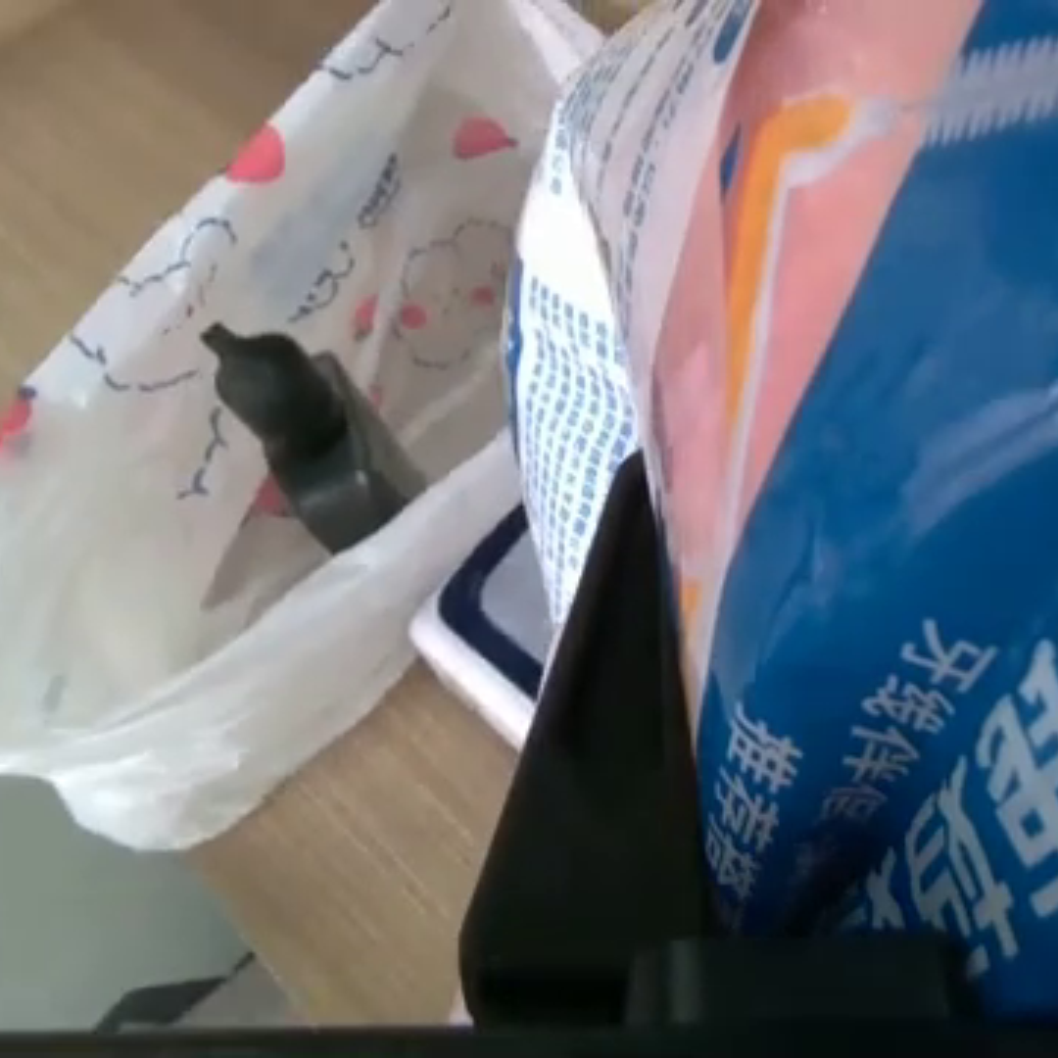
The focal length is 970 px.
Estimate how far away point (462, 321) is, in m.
0.47
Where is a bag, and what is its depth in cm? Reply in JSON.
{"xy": [154, 648], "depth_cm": 38.1}
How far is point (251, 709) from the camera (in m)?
0.33
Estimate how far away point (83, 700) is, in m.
0.35
